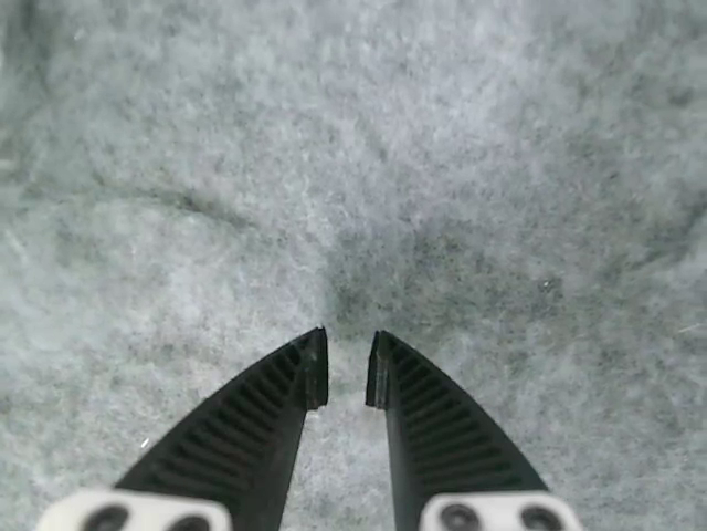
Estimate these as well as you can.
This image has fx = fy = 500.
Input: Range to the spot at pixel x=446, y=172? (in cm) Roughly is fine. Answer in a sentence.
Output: Seen from the camera, the spot at pixel x=446, y=172 lies at a depth of 12 cm.
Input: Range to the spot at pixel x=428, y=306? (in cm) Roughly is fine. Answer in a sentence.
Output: Seen from the camera, the spot at pixel x=428, y=306 lies at a depth of 13 cm.
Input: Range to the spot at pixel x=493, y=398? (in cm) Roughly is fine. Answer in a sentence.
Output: Seen from the camera, the spot at pixel x=493, y=398 lies at a depth of 13 cm.
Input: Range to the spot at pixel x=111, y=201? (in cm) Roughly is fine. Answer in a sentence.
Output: Seen from the camera, the spot at pixel x=111, y=201 lies at a depth of 13 cm.
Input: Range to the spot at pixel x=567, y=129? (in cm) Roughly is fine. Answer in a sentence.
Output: Seen from the camera, the spot at pixel x=567, y=129 lies at a depth of 12 cm.
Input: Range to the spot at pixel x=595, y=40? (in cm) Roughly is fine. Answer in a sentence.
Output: Seen from the camera, the spot at pixel x=595, y=40 lies at a depth of 11 cm.
